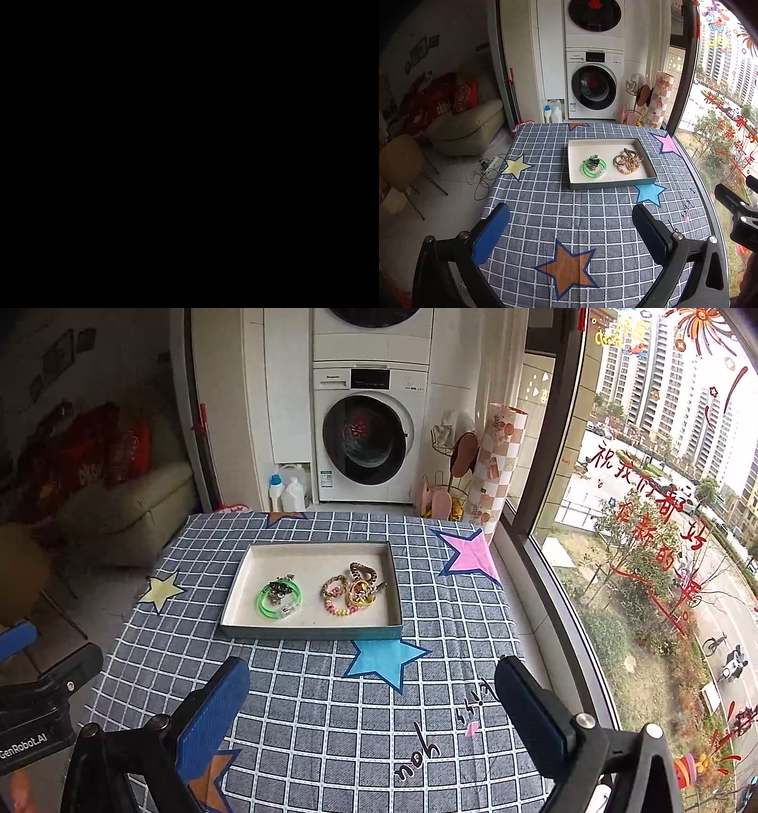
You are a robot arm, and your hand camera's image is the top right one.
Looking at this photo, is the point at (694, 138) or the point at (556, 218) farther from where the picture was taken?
the point at (694, 138)
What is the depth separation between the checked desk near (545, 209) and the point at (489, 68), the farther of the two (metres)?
0.747 m
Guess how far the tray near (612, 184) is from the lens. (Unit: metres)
0.426 m
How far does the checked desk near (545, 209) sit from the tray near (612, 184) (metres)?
0.212 m
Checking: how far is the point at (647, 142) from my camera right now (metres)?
0.593 m
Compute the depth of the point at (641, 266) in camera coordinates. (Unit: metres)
0.266 m
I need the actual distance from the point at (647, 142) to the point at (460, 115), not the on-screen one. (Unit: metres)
1.564 m
